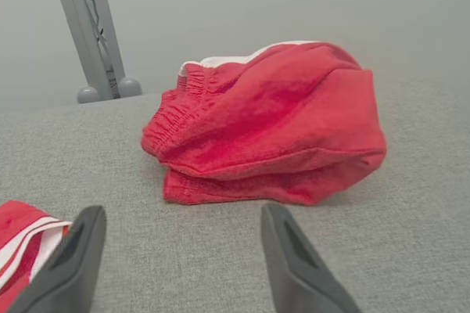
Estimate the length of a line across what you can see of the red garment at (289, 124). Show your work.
Physical size ≈ 13.1 cm
Opposite edges: (149, 153), (375, 107)
Apparent size = √((375 - 149)² + (153 - 107)²) = 231 px
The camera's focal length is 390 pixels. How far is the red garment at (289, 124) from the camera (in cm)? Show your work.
Depth = focal length · physical size / apparent size = 390 · 13.1 / 231 = 22.1 cm
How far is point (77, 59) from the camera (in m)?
0.631
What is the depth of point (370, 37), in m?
0.646
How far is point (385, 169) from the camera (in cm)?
25.6
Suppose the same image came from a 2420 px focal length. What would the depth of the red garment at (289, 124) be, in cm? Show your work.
Depth = focal length · physical size / apparent size = 2420 · 13.1 / 231 = 137.2 cm
